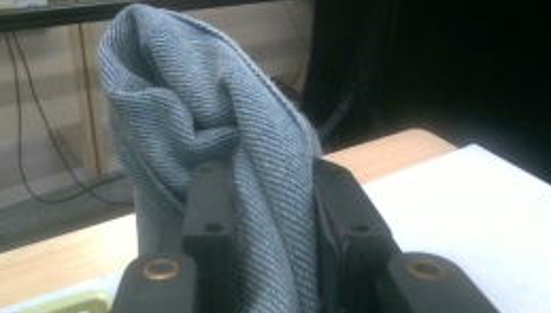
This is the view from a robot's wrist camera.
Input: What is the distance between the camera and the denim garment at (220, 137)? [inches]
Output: 4.1 inches
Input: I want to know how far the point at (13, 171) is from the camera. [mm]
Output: 1516 millimetres
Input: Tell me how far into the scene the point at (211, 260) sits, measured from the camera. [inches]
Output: 2.9 inches
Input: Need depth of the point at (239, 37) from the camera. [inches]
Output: 68.6 inches
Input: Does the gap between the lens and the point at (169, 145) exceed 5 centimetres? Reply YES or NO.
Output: YES
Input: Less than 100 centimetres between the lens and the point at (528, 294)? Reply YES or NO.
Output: YES
